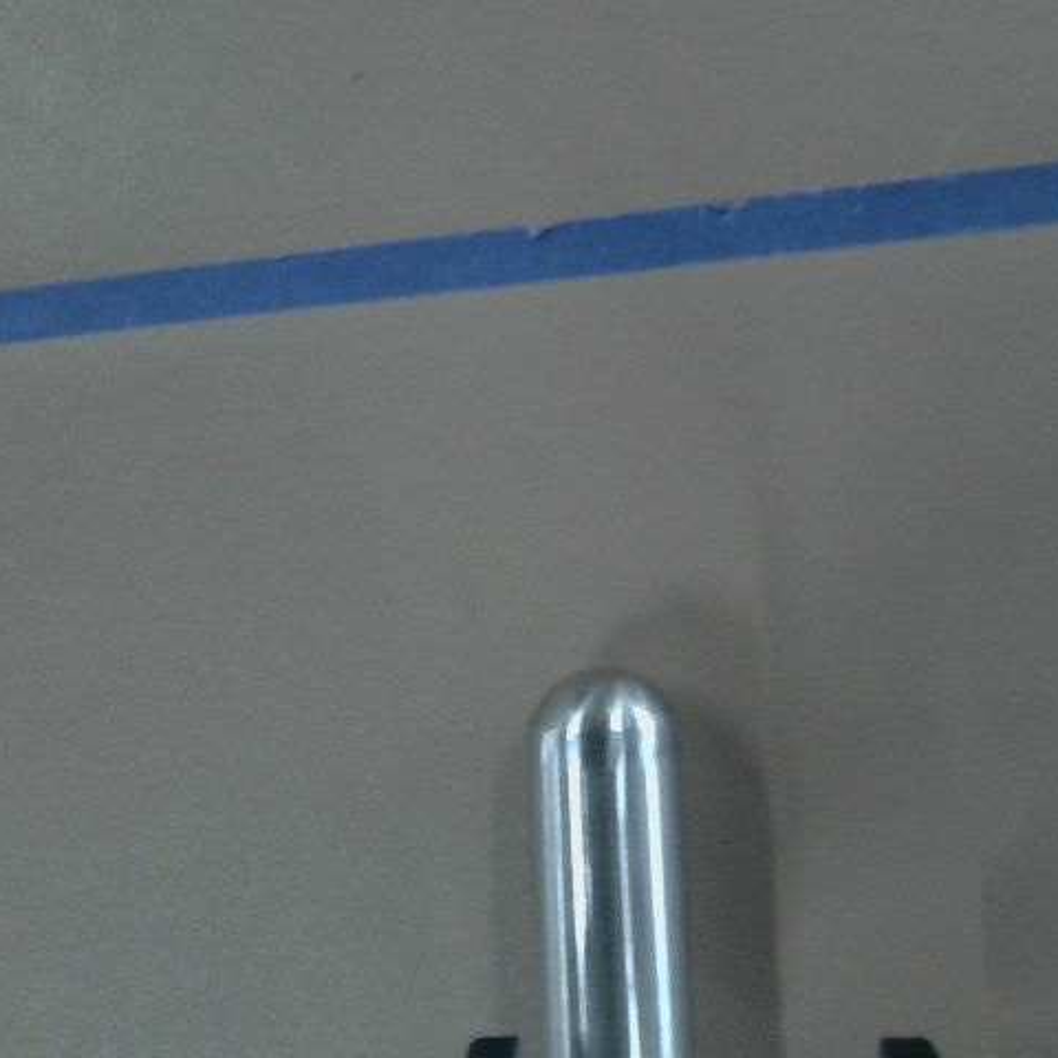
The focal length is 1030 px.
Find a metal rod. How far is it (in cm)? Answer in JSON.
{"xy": [607, 739], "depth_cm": 17.1}
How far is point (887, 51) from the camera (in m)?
0.169
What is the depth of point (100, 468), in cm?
19.1
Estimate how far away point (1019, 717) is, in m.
0.170
